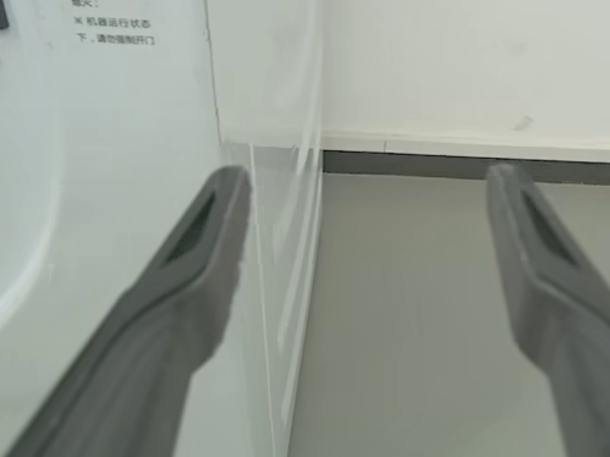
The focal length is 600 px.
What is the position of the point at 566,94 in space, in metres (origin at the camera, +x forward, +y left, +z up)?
(0.842, -0.384, 0.196)

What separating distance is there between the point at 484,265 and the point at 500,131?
22.2 cm

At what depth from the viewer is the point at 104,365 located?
0.249 ft

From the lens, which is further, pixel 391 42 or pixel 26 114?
pixel 391 42

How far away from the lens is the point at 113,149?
0.263m

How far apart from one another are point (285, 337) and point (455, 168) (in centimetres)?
52.5

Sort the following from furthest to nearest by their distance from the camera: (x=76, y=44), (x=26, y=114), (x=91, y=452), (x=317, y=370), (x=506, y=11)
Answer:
(x=506, y=11) → (x=317, y=370) → (x=26, y=114) → (x=76, y=44) → (x=91, y=452)

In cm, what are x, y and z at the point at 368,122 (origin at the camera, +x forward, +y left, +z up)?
(92.1, -9.8, 16.5)

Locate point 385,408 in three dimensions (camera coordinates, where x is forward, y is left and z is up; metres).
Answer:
(0.658, -0.086, -0.187)

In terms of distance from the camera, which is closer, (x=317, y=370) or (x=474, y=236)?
(x=317, y=370)

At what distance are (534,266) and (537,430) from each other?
0.611m

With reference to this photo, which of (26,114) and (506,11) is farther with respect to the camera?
(506,11)

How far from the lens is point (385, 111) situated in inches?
35.54

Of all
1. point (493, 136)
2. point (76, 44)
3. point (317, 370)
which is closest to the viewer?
point (76, 44)

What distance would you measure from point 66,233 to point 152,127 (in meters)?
0.079

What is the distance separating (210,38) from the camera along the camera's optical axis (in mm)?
230

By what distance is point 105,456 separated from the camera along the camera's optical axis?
0.224 feet

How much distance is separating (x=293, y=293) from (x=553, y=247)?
0.484 m

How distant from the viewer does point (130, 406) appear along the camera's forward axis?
73 millimetres

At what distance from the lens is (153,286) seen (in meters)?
0.087

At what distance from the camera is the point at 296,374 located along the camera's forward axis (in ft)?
2.102

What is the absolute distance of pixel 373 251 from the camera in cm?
84.4

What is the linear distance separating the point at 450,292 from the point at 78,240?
56.5 centimetres
